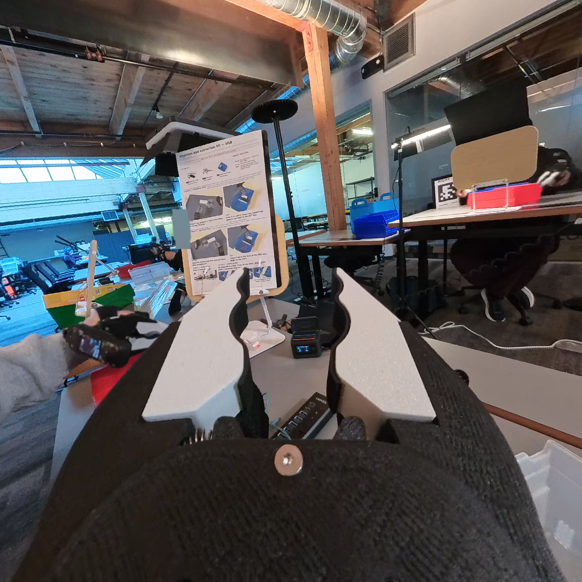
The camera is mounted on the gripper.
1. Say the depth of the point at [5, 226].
4.86 meters
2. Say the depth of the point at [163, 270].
1.94 meters
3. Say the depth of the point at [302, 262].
2.63 meters
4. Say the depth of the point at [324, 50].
2.62 meters
